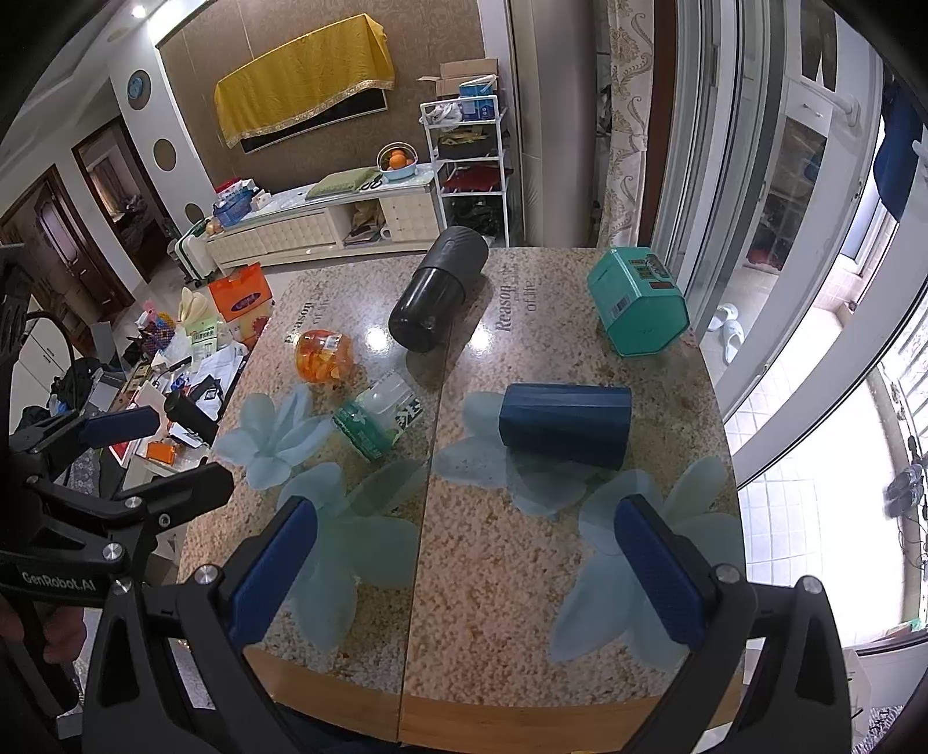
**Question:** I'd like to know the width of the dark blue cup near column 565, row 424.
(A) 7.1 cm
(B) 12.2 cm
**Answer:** (A) 7.1 cm

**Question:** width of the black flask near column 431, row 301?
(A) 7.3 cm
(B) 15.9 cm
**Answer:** (A) 7.3 cm

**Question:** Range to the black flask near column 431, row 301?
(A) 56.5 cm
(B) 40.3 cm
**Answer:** (B) 40.3 cm

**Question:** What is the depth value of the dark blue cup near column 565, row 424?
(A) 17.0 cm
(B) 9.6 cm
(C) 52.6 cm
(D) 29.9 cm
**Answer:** (D) 29.9 cm

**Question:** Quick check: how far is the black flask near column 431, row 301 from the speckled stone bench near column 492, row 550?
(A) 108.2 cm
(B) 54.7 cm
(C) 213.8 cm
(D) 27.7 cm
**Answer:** (D) 27.7 cm

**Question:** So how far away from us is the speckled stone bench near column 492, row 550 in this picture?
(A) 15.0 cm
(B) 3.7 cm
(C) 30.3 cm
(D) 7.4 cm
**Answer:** (C) 30.3 cm

